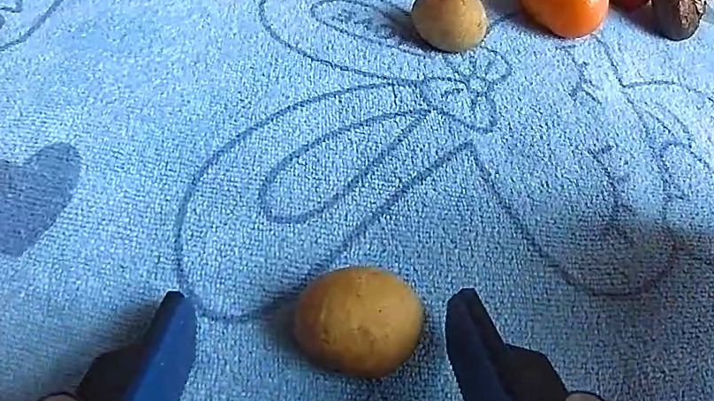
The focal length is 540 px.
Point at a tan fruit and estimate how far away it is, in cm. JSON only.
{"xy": [361, 322], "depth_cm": 10.8}
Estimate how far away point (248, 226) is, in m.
0.141
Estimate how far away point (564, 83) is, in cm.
19.2
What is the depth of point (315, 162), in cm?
15.7
